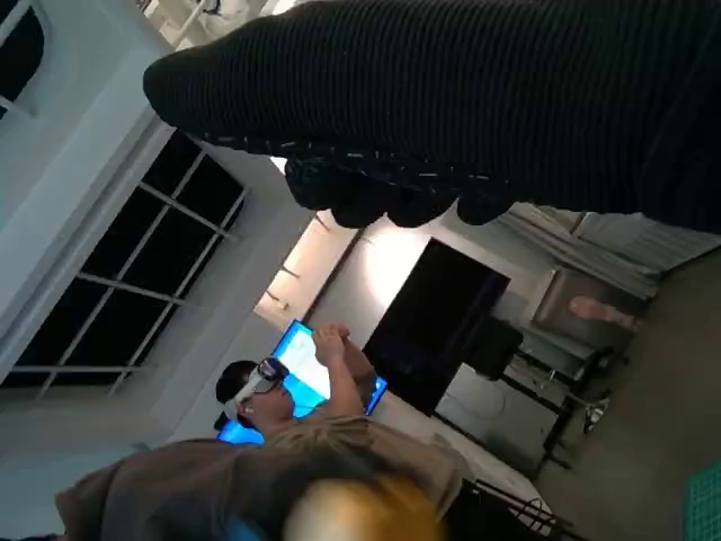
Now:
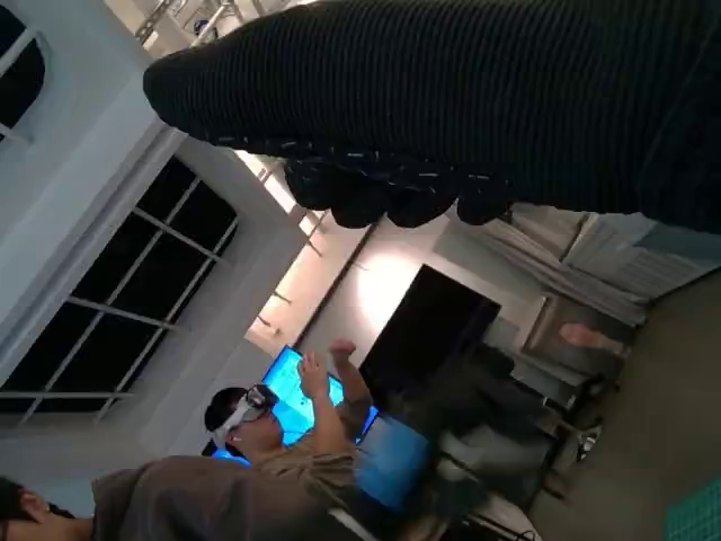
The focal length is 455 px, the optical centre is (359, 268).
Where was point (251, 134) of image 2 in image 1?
on the gripper
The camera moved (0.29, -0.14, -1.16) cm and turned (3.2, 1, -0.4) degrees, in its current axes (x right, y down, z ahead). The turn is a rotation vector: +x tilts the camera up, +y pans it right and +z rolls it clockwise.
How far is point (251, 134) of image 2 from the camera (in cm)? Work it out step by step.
Same point in image 1: it moves with the camera, so can't triangulate
Depth ≈ 8.4 cm
